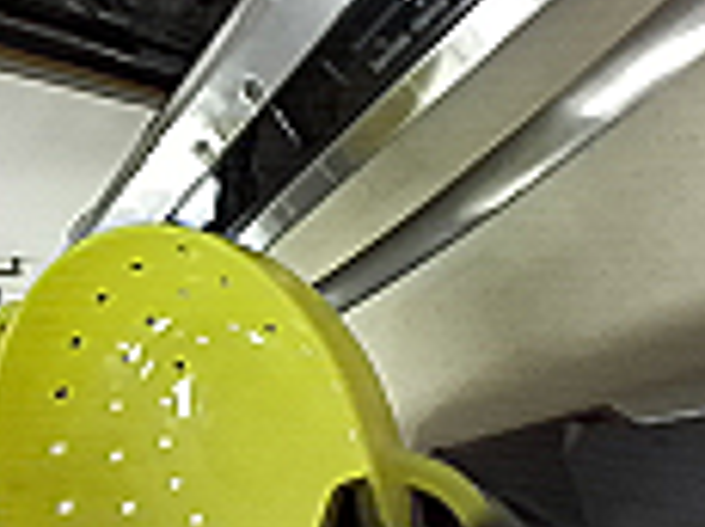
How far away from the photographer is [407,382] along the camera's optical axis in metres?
1.041

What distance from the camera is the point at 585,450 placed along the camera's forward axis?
1.823 ft

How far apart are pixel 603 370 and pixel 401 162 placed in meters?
0.512

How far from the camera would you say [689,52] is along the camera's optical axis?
234 millimetres

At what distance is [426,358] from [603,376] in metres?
0.304

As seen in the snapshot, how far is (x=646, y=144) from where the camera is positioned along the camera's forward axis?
797 mm

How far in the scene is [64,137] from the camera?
687 mm

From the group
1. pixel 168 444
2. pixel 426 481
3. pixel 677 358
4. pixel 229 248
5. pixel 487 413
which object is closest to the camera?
pixel 426 481

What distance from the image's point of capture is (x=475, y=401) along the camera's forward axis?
94.8cm

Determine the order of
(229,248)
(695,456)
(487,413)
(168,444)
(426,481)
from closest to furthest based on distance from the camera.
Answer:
(426,481)
(229,248)
(168,444)
(695,456)
(487,413)

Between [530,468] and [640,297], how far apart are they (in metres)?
0.318

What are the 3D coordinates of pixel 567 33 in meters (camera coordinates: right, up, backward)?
(0.328, 0.354, -0.856)

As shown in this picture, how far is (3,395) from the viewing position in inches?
6.70

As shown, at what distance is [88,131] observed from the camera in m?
0.690

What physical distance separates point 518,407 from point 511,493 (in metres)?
0.264

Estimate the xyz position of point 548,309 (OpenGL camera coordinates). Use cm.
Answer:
(30.5, -7.2, -87.4)

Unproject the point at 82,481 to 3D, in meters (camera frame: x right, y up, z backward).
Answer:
(-0.087, -0.070, -0.176)

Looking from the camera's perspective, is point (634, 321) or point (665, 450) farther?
point (634, 321)

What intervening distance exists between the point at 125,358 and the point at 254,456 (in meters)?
0.054

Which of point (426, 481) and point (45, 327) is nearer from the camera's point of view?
point (426, 481)

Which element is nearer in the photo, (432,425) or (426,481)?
(426,481)

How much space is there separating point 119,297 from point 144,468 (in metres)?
0.057

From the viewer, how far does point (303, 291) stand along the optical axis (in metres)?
0.145
